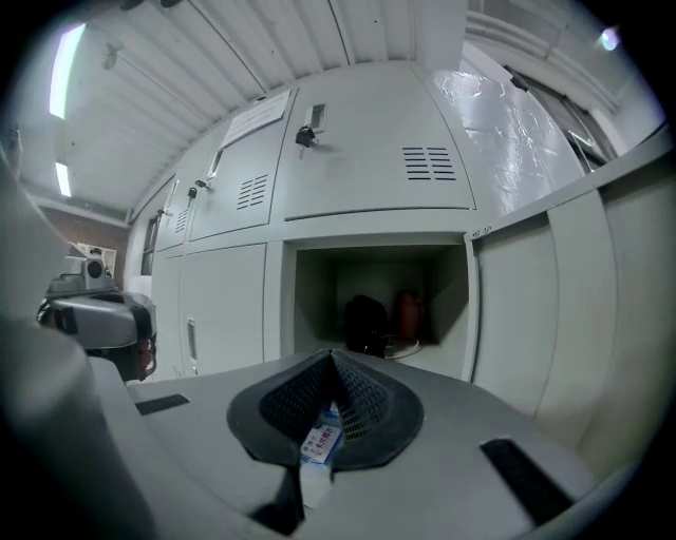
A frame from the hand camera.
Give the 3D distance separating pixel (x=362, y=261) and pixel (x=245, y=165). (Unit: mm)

436 mm

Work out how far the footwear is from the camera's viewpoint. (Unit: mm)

The camera can't see the footwear from here.

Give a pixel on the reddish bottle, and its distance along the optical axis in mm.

(x=411, y=312), 445 mm

